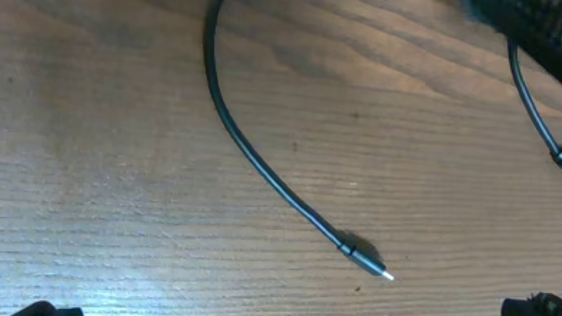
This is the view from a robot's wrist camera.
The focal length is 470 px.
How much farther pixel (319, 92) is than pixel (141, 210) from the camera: 0.031m.
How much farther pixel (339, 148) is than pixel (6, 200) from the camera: 0.056m.
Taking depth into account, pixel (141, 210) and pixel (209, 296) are 0.051m apart.
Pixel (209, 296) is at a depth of 0.218m.
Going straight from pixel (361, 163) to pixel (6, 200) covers 0.164m.
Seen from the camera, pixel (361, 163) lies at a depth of 0.247m.
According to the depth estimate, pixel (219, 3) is 0.216m from the camera.
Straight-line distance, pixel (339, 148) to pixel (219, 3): 0.093m.
